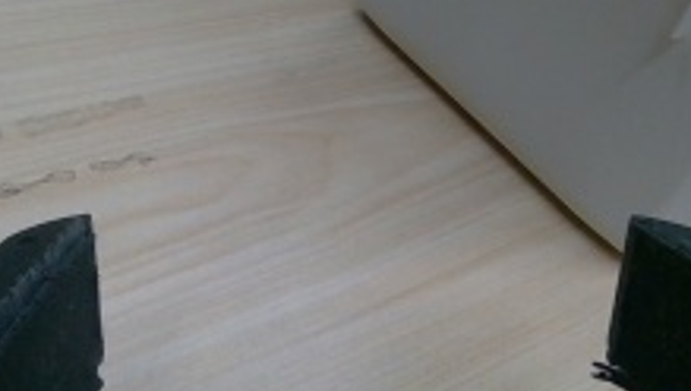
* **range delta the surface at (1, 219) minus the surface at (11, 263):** 10.4 centimetres
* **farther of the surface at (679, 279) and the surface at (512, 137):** The surface at (512, 137)
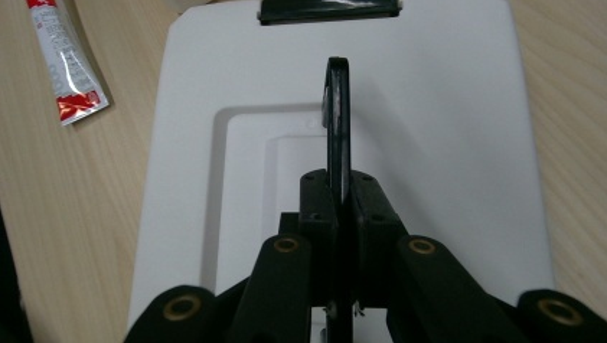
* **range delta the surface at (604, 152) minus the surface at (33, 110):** -6.0 centimetres
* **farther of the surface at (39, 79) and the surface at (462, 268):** The surface at (39, 79)
